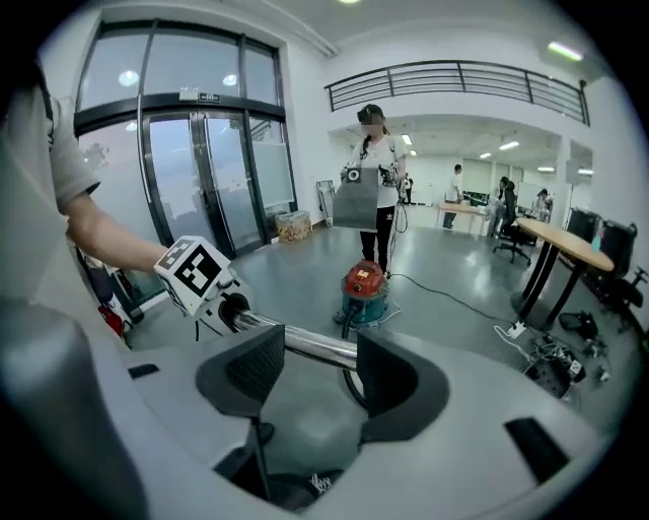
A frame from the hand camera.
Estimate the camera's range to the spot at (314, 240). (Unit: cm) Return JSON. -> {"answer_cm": 304}
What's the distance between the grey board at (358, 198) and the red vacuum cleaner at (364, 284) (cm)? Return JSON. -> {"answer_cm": 57}
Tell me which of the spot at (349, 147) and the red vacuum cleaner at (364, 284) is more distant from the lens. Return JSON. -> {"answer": "spot at (349, 147)"}
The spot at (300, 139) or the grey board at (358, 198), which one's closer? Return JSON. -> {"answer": "grey board at (358, 198)"}
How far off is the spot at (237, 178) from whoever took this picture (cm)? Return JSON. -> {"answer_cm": 232}
